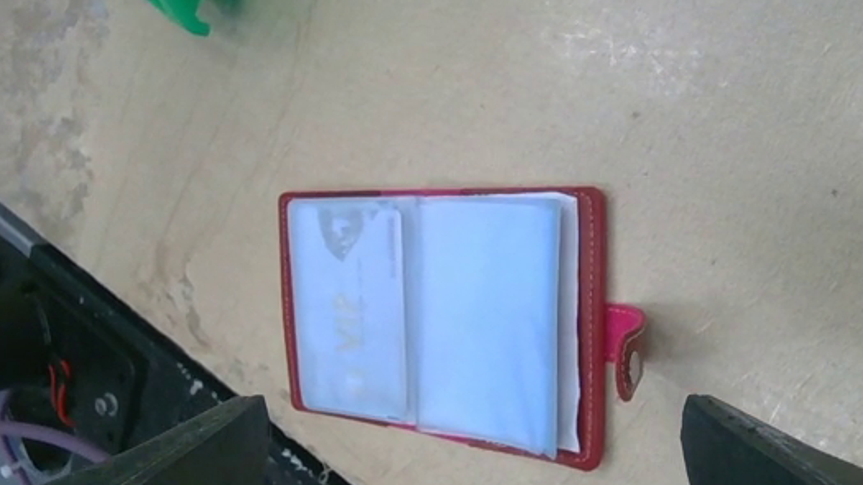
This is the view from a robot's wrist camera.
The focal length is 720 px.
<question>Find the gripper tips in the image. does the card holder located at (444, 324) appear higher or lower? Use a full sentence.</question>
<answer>In the image, the card holder located at (444, 324) appears higher than the gripper tips.</answer>
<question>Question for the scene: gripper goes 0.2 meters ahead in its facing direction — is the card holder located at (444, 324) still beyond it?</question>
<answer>no</answer>
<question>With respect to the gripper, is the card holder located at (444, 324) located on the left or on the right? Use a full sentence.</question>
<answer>To reach the card holder located at (444, 324), the hand has to go left.</answer>
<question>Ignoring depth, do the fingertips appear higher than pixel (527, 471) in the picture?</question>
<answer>Yes.</answer>
